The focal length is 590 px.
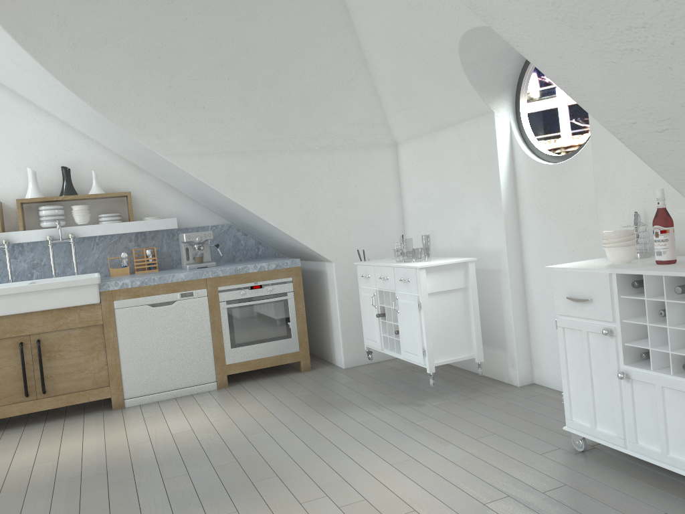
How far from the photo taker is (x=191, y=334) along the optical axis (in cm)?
469

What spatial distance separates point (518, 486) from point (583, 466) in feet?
1.22

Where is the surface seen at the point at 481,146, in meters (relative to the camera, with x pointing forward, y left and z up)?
(4.15, -0.98, 0.65)

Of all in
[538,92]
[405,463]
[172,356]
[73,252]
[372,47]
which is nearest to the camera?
[405,463]

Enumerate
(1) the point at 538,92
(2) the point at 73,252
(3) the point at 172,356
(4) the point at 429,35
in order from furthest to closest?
(1) the point at 538,92 → (2) the point at 73,252 → (3) the point at 172,356 → (4) the point at 429,35

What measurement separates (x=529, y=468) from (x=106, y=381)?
3.14 metres

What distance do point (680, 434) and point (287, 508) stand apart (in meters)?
1.66

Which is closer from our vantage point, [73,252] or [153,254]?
[73,252]

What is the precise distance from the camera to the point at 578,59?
1.29 metres

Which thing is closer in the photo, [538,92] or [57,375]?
[57,375]

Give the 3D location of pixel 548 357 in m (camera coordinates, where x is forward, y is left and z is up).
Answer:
(3.93, -1.37, -0.78)

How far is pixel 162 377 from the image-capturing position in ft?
15.1

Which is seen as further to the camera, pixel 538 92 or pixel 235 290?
pixel 538 92

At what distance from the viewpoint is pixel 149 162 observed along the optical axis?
4.98 m

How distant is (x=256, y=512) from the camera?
8.56 ft

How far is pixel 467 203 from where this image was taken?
437 cm

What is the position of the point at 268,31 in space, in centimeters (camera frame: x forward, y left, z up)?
(394, 49, 138)

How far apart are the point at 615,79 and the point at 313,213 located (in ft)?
12.3

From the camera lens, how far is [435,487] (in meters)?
2.68

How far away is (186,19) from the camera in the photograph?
3680 millimetres

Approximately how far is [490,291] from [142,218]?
3.10 meters

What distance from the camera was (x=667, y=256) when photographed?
100 inches

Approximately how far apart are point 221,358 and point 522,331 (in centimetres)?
235
